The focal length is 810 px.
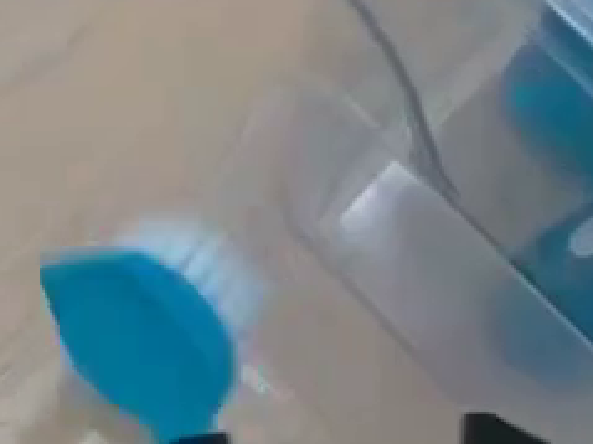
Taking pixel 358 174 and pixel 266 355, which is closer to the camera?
pixel 266 355

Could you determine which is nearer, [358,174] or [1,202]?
[1,202]

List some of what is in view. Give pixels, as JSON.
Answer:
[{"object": "blue brush", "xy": [140, 336]}]

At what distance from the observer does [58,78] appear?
243 millimetres

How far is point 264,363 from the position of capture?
0.739 ft

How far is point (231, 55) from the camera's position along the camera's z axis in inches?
10.23

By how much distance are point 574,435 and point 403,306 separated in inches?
2.48

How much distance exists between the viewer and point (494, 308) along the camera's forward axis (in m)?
0.24

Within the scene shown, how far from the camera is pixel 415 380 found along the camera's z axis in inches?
9.15

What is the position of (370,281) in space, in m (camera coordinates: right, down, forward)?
(0.022, 0.018, 0.239)

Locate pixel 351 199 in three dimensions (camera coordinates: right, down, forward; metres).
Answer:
(0.017, -0.006, 0.250)

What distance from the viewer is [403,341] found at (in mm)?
235

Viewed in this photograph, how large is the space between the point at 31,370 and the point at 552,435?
15.0 centimetres

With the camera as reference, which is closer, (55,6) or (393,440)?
(393,440)

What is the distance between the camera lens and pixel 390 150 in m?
0.26

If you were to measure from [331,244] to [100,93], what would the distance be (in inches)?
3.27

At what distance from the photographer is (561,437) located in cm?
23.4

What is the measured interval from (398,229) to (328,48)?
65 mm
